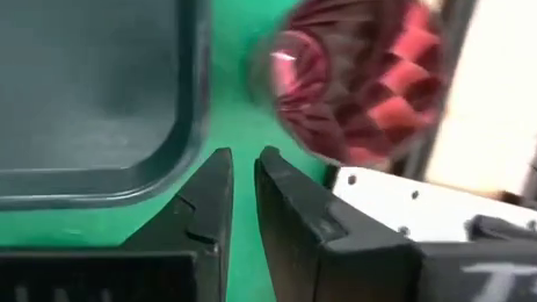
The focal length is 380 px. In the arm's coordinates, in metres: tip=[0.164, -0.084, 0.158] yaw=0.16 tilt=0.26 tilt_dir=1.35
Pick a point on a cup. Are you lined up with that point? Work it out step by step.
Cup: pixel (356, 72)
Spot straight below the gripper: (206, 101)
Offset right in the picture ≈ 0.118 m
Offset up in the picture ≈ 0.021 m
Picture right, in the arm's axes = (cos(yaw), sin(yaw)) = (cos(0.16), sin(0.16)) = (0.987, 0.159)
Picture up, in the arm's axes = (-sin(yaw), cos(yaw)) = (-0.159, 0.987)
Move = offset right × picture right + offset up × picture up = 0.118 × (0.987, 0.159) + 0.021 × (-0.159, 0.987) = (0.113, 0.039) m
Target = tip + move = (0.164, -0.084) + (0.113, 0.039) = (0.277, -0.045) m
Length of the move = √(0.113² + 0.039²) = 0.120 m
Lined up (within 0.02 m)? 0.120 ≥ 0.02, so no
